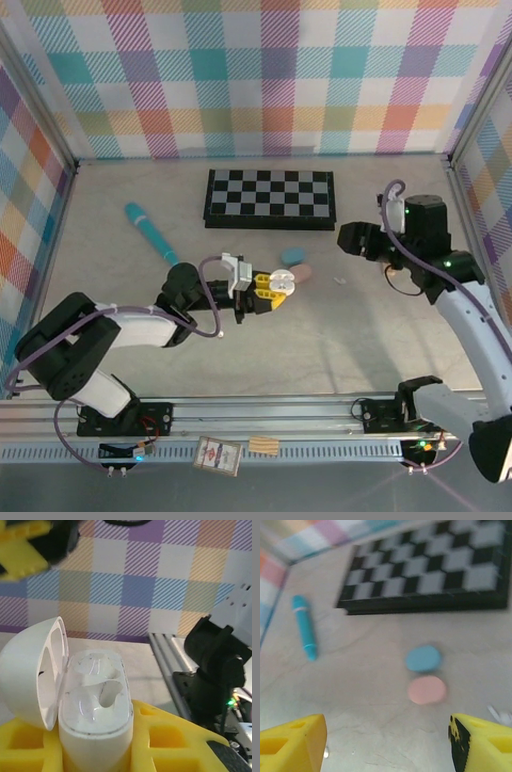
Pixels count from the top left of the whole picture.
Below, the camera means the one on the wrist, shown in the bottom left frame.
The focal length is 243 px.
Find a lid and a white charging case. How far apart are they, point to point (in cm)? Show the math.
Lid: pixel (34, 673), depth ≈ 6.1 cm
White charging case: pixel (95, 713), depth ≈ 6.3 cm
Gap across the image ≈ 1.9 cm
Depth gap = 6.3 − 6.1 = 0.2 cm
Straight-line distance = √(gap across the image² + depth gap²) = √(1.9² + 0.2²) = 1.9 cm
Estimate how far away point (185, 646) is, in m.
0.387
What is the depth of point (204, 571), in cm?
64.3
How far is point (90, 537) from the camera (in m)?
0.619
